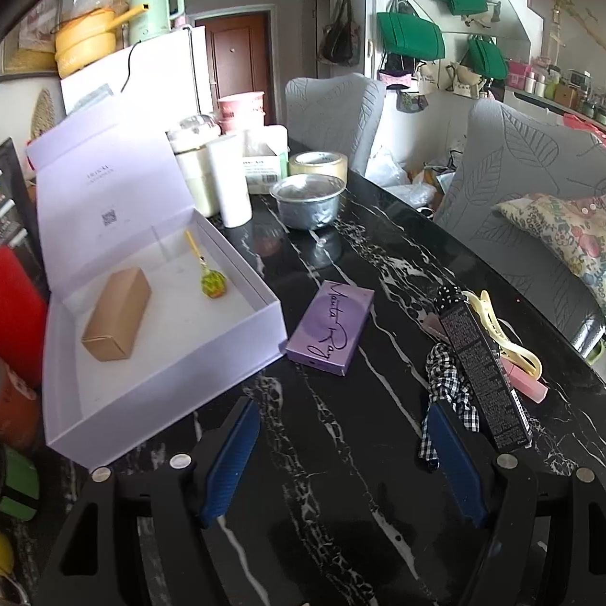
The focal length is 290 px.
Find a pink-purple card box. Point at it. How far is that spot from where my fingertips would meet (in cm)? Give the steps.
Where the fingertips would meet: at (340, 401), depth ≈ 13.1 cm
Pink-purple card box: at (324, 340), depth ≈ 23.6 cm
Forward = object depth − fingertip depth = 23.6 − 13.1 = 10.5 cm
Right of the fingertips ≈ -1.3 cm
Down from the fingertips ≈ -2.2 cm
Distance = √(forward² + right² + down²) = √(10.5² + (-1.3)² + (-2.2)²) = 10.8 cm
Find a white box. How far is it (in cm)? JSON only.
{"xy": [197, 360], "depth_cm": 18.3}
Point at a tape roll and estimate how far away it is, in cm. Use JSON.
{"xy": [300, 161], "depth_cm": 45.6}
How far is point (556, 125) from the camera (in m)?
0.332
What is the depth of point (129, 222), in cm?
27.4
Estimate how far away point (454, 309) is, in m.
0.209
